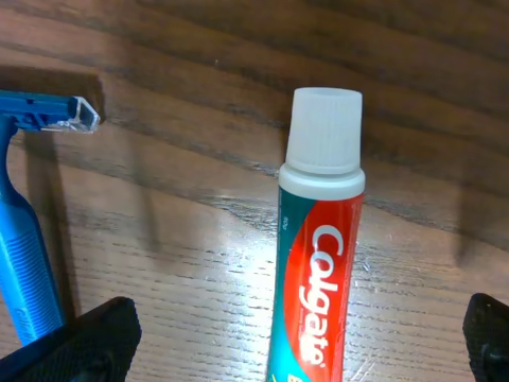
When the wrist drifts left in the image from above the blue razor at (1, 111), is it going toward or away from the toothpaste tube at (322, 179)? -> away from
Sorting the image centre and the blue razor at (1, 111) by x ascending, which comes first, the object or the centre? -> the object
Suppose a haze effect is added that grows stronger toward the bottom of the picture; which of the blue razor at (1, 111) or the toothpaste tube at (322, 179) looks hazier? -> the toothpaste tube
